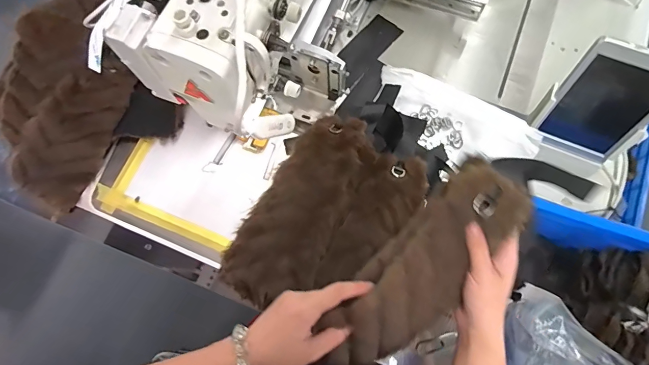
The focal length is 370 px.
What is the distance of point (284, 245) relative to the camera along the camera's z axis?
47.3 cm

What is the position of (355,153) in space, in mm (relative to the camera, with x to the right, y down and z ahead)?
(42, -38, 502)

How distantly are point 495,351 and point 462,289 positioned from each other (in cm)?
6.7

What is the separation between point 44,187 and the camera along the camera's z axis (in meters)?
0.610

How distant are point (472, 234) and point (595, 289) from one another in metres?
0.537

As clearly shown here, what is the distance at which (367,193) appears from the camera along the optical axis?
503 millimetres

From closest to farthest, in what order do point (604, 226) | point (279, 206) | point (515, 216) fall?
point (515, 216)
point (279, 206)
point (604, 226)

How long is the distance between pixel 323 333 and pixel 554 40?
814 mm

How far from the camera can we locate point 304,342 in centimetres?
36.4

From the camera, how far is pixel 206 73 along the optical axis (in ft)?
1.277

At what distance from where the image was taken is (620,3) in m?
0.813

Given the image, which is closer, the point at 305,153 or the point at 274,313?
the point at 274,313

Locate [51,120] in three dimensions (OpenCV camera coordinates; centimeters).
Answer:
(-41.0, -9.3, 57.6)

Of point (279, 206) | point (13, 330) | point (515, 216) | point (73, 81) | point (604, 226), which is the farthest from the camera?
point (13, 330)

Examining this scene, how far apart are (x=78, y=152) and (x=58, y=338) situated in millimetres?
1334

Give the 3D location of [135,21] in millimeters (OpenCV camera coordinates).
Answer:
(-202, -172, 411)

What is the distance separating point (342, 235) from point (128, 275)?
57.29 inches

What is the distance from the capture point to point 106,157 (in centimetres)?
62.5

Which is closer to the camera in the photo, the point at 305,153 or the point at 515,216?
the point at 515,216

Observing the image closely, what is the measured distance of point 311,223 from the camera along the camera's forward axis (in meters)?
0.476

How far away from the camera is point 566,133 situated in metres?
0.982

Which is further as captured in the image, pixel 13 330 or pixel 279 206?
pixel 13 330
